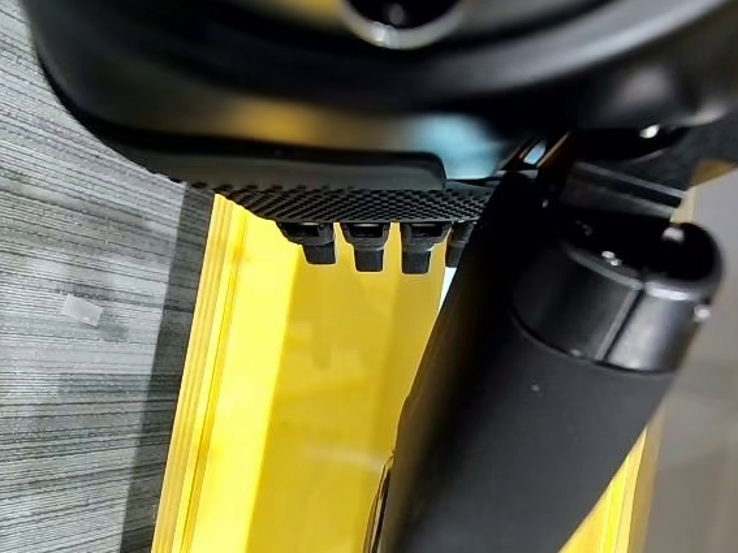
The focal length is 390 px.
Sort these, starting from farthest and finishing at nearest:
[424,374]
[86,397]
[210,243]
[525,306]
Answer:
1. [86,397]
2. [210,243]
3. [424,374]
4. [525,306]

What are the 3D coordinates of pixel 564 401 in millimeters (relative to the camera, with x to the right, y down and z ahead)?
(32, 20, 61)

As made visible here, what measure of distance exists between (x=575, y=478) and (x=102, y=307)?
0.653 m

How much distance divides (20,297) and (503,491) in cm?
63.2

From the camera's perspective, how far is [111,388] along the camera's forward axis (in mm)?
596

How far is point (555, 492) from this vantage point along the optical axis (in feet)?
0.228

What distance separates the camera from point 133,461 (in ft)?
2.058

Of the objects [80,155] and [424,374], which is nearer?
[424,374]

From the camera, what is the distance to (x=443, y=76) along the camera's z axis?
46 mm

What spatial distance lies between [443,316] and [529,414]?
0.023 m

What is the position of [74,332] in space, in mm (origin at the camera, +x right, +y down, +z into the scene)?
(-393, 77, 558)

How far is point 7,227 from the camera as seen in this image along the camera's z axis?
0.500 metres

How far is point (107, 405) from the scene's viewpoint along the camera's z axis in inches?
23.37

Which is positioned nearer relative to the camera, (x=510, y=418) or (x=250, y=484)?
(x=510, y=418)

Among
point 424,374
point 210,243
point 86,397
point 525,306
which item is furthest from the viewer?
point 86,397

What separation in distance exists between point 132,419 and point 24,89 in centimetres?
45.7

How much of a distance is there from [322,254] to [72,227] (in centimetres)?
54.0

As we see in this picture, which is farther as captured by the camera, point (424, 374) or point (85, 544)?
point (85, 544)

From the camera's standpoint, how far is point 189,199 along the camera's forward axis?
650 millimetres

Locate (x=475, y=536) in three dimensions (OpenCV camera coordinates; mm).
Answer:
(22, 54, 78)

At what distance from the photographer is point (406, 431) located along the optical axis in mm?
87

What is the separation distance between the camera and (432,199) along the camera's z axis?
0.257 feet

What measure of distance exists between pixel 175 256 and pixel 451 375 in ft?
2.151
